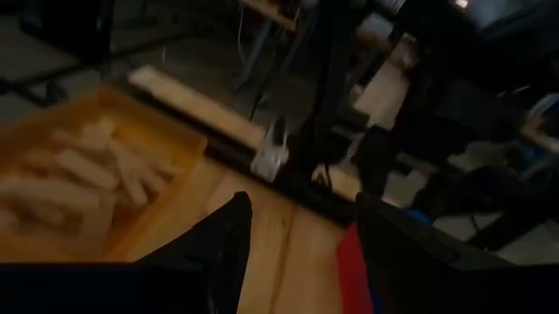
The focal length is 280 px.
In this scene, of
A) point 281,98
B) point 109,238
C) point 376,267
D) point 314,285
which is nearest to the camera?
point 376,267

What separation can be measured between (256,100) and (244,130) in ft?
6.853

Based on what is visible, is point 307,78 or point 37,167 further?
point 307,78

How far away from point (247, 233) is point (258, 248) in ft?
1.132

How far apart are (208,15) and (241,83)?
49.31 inches

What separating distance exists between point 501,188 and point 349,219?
29.7 centimetres

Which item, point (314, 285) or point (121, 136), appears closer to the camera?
point (314, 285)

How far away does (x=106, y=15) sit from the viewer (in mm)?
1863

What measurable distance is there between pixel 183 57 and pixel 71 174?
258.9 centimetres

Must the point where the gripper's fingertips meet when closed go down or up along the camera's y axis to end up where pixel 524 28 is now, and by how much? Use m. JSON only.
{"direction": "up", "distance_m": 0.122}

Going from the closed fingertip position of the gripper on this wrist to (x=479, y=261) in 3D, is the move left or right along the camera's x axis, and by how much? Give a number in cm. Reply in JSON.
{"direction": "right", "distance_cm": 3.1}

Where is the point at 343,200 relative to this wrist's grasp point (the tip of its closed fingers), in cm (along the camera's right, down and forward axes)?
(11.6, 6.3, 46.2)

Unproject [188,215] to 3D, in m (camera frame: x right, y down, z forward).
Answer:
(-0.135, 0.082, 0.409)

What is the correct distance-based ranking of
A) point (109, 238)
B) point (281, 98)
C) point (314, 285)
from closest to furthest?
point (109, 238) < point (314, 285) < point (281, 98)

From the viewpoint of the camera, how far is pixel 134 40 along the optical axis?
2.437 m

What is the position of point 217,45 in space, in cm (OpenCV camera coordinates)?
(-72.0, -129.3, 319.6)

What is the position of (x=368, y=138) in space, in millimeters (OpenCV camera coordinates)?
(81, -20, 264)

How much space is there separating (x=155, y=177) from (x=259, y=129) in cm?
30.9

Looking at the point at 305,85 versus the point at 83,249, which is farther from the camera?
the point at 305,85

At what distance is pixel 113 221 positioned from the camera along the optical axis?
13.41 inches

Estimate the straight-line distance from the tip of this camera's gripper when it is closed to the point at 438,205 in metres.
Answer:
0.200

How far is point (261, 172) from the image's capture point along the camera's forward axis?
1.711 ft

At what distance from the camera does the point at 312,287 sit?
0.412 metres

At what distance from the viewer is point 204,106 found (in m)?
0.631

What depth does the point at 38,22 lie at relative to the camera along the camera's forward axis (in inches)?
71.84

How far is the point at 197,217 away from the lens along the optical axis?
414 millimetres

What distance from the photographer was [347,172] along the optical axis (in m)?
0.694
